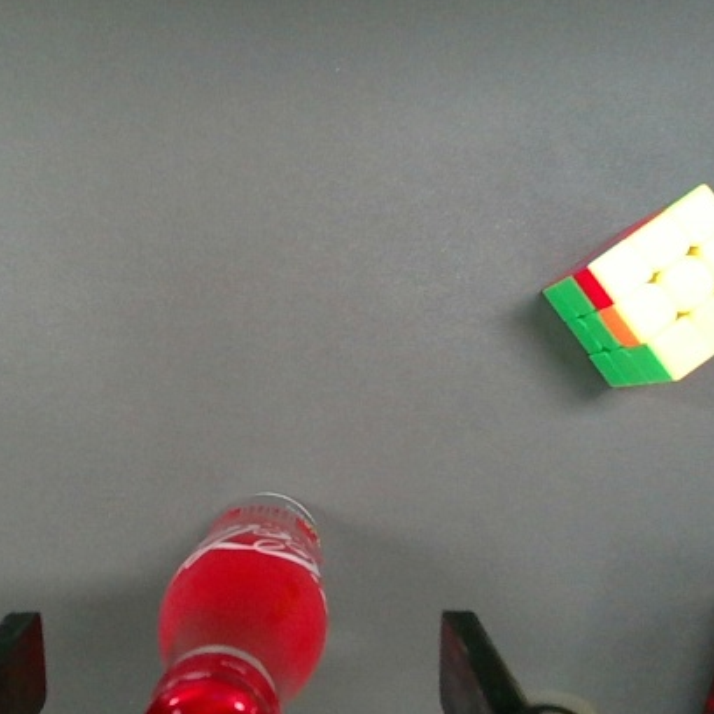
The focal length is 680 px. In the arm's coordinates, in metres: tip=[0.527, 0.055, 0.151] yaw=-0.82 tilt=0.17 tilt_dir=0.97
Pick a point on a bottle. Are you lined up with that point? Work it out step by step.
Bottle: pixel (244, 609)
Going straight down, the gripper lands at: (245, 596)
Offset right in the image ≈ 0.000 m
Offset up in the image ≈ -0.003 m
Image right, in the arm's axes = (cos(yaw), sin(yaw)) = (cos(-0.82), sin(-0.82)) = (0.682, -0.731)
Image up, in the arm's axes = (-sin(yaw), cos(yaw)) = (0.731, 0.682)
Move = offset right · image right + offset up · image up = 0.000 · (0.682, -0.731) + (-0.003) · (0.731, 0.682) = (-0.002, -0.002) m
Goal = tip + move = (0.527, 0.055) + (-0.002, -0.002) = (0.525, 0.053) m
Distance to move = √((-0.002)² + (-0.002)²) = 0.003 m
Lined up (within 0.02 m)? 0.003 < 0.02, so yes
